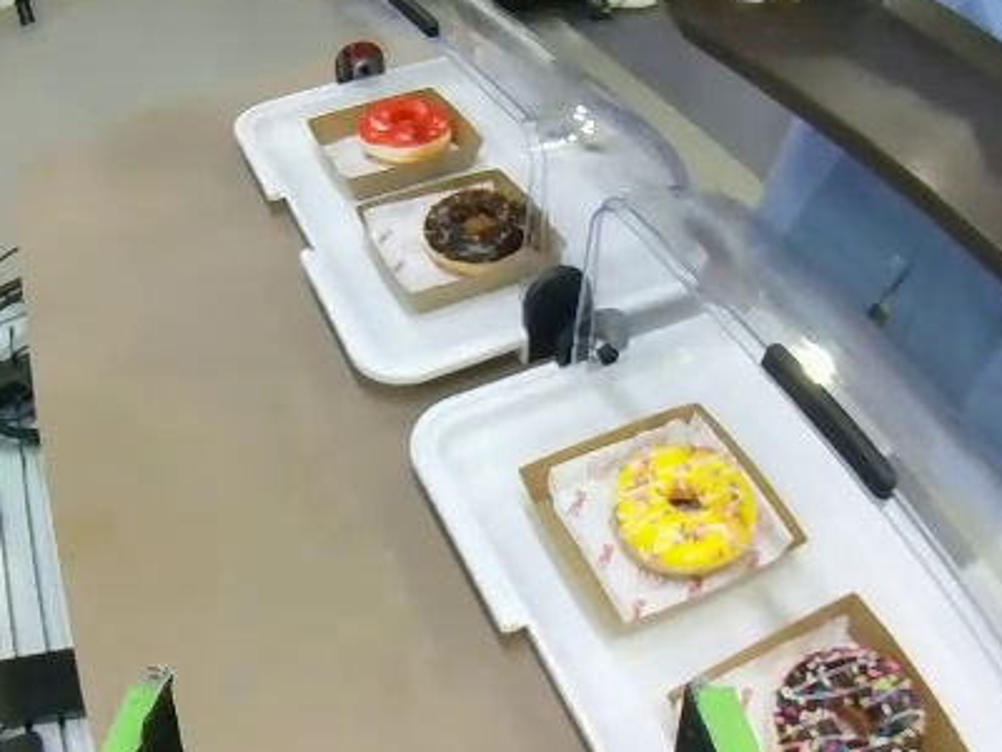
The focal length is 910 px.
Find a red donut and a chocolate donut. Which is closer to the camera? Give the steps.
Red donut: at (404, 129), depth: about 85.4 cm
Chocolate donut: at (474, 229), depth: about 74.8 cm
Compare the depths: 74.8 < 85.4
Answer: chocolate donut
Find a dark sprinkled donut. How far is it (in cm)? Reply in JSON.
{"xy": [847, 710], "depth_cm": 44.3}
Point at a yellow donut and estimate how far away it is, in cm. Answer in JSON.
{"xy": [682, 500], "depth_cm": 56.6}
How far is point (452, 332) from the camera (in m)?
0.696
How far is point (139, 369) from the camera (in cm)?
72.4
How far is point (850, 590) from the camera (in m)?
0.523
